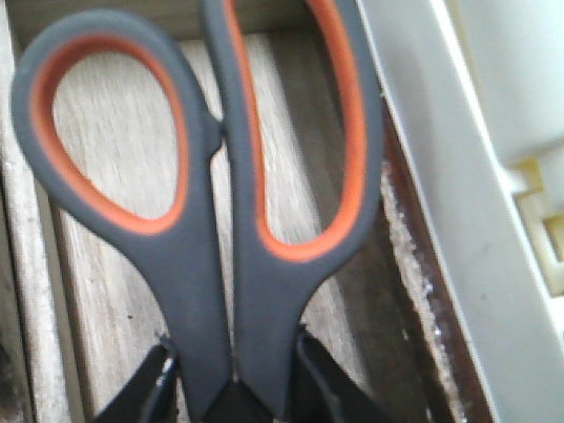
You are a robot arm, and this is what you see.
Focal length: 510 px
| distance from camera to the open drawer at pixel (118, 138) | 0.217 m. |
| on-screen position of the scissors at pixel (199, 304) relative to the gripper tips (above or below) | Above. |
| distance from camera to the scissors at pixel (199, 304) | 0.101 m. |
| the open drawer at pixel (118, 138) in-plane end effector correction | Left by 0.047 m; up by 0.035 m. |
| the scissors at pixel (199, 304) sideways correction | Left by 0.007 m. |
